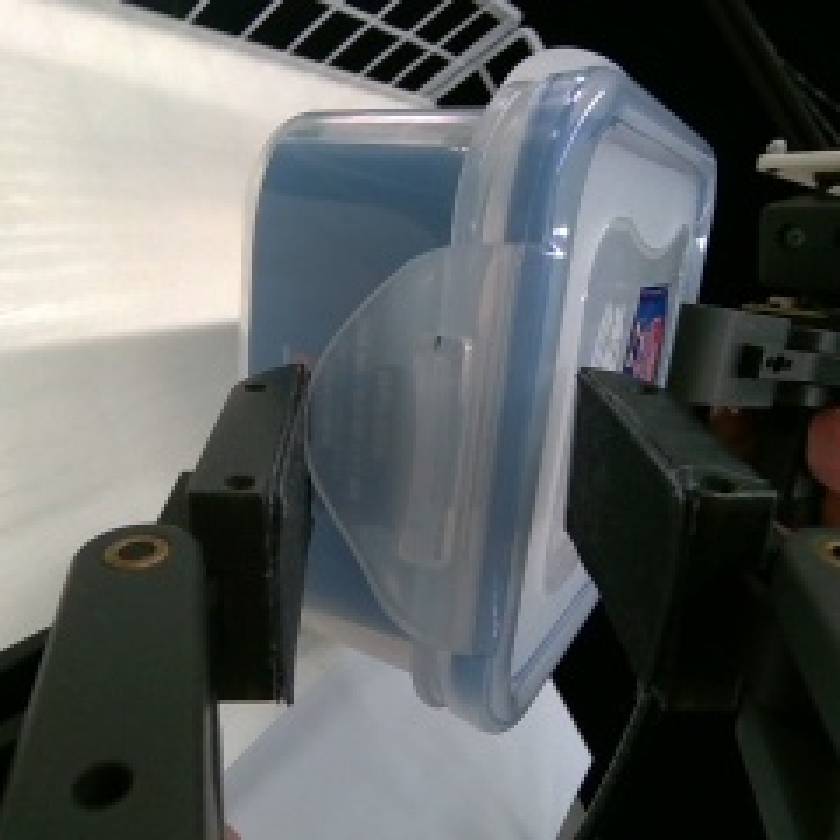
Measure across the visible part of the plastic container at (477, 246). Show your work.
Actual size ≈ 9.6 cm
Opposite edges: (345, 638), (534, 66)
Apparent size = √((534 − 345)² + (638 − 66)²) = 602 px
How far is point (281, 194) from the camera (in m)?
0.123
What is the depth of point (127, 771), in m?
0.050
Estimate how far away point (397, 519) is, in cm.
11.2
